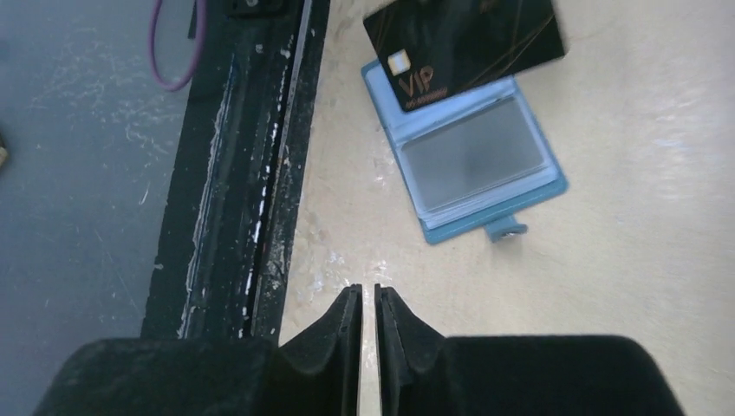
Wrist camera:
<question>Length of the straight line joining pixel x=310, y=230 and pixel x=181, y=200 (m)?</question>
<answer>0.143 m</answer>
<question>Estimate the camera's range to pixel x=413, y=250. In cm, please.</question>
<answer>28.6 cm</answer>
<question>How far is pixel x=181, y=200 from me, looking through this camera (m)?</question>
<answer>0.364 m</answer>
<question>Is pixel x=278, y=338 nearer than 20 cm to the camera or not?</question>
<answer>No</answer>
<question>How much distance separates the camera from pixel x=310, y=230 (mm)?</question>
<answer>319 mm</answer>
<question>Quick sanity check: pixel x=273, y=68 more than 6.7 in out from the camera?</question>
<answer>Yes</answer>
